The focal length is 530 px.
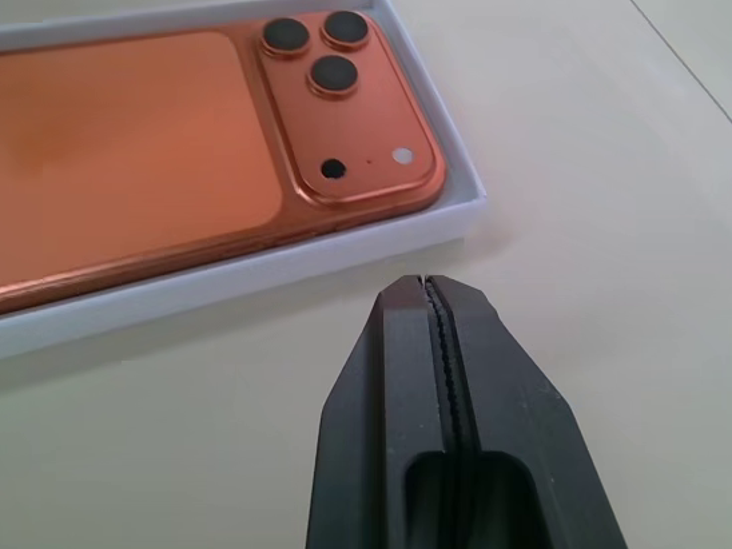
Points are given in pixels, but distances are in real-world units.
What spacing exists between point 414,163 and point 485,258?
0.038m

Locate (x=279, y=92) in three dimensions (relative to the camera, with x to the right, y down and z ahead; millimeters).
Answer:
(-26, -56, 161)

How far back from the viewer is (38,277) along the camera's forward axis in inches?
4.93

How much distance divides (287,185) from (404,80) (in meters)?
0.057

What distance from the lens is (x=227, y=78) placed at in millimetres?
162

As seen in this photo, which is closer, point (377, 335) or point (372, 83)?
point (377, 335)

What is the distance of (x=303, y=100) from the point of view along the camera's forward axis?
0.161 metres

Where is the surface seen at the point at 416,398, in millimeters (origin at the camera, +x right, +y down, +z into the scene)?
(6, 15, 65)

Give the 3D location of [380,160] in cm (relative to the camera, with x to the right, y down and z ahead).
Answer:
(0.4, -3.3, 15.4)

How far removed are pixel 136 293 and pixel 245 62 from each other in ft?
0.268

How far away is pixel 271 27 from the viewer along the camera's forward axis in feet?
0.558

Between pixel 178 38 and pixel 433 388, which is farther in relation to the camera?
pixel 178 38

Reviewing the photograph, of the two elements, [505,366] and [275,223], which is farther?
[275,223]

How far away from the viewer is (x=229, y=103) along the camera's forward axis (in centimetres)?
15.7

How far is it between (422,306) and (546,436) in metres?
0.026

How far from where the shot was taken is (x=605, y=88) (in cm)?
21.0

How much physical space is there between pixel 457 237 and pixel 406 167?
0.100 feet

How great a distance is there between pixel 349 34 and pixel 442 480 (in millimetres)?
154

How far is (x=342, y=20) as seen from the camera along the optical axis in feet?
0.578

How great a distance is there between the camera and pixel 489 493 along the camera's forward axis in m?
0.061

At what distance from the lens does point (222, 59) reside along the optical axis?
16.5 centimetres
